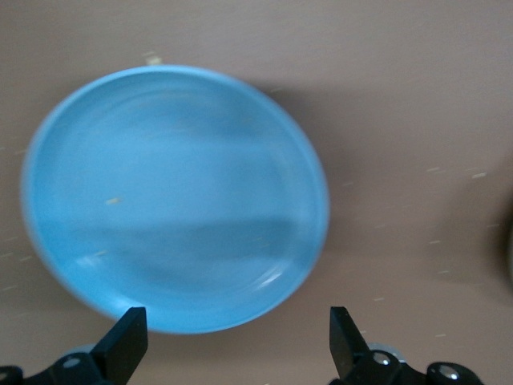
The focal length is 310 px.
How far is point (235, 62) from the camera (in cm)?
19.8
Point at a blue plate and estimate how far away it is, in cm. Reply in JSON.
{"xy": [175, 194], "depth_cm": 22.4}
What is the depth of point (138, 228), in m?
0.232
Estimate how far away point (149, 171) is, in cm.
21.6
